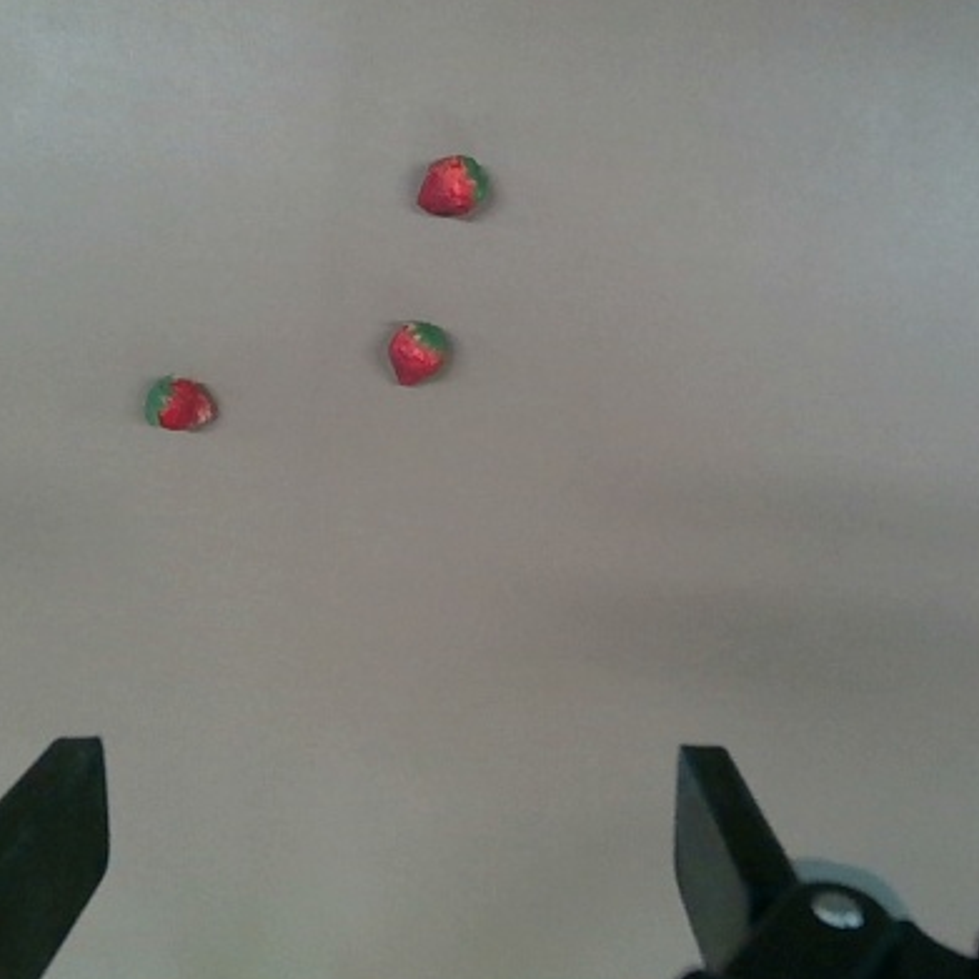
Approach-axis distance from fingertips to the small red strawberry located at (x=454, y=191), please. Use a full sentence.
Depth-wise, along the approach, the small red strawberry located at (x=454, y=191) lies in front of the fingers by 38.0 centimeters.
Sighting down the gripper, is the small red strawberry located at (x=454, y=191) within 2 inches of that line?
nope
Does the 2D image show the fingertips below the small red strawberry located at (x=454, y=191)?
Yep.
